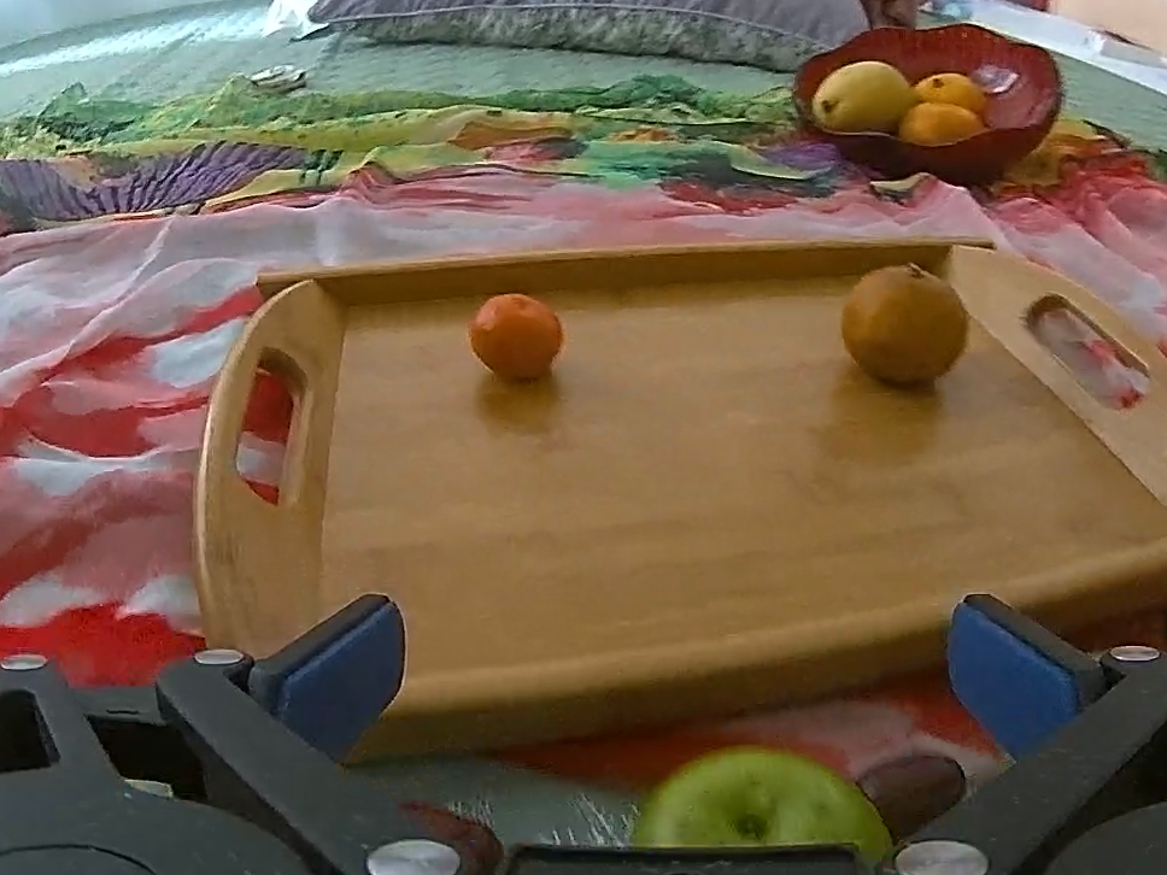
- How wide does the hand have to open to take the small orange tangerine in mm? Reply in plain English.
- About 35 millimeters across.
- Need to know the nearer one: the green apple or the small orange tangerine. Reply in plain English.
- The green apple, it seems.
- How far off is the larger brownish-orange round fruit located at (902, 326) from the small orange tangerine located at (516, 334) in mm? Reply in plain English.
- approx 147 millimeters
